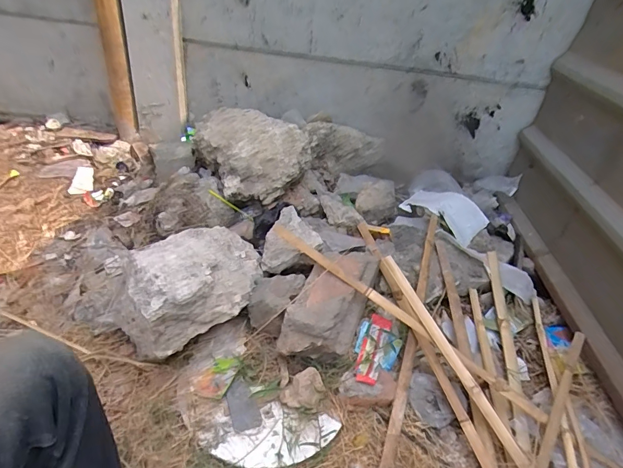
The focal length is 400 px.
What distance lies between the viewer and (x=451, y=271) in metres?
1.15

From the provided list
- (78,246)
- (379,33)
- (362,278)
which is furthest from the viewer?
(379,33)

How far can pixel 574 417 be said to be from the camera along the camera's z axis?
866 mm

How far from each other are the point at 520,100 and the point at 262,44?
93.3cm

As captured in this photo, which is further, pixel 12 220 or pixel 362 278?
pixel 12 220

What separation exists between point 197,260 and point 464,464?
70.4 centimetres

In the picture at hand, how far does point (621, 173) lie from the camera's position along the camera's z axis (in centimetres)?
101.1

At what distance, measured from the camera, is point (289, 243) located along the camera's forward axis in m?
1.04

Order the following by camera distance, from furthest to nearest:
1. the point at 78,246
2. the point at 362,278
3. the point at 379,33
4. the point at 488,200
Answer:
the point at 488,200 > the point at 379,33 > the point at 78,246 > the point at 362,278

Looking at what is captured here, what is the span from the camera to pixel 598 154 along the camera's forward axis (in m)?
1.09

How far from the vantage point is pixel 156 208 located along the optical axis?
3.941 feet

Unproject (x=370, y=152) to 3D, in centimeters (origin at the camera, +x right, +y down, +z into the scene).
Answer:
(23.2, -31.8, 156.4)

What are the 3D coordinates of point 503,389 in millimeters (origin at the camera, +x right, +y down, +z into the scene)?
(412, 333, 856)

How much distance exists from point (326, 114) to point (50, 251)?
1000 millimetres

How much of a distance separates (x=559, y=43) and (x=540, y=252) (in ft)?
2.24

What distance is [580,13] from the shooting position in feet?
4.07

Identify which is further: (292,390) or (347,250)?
(347,250)

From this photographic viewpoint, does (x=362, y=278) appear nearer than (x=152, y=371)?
No

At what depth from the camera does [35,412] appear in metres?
0.37

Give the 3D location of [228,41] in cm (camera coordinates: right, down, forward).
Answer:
(-30.7, -71.0, 147.7)

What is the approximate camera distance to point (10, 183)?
1.26 meters

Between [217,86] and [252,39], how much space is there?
238 millimetres

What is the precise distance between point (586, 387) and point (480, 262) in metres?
0.41
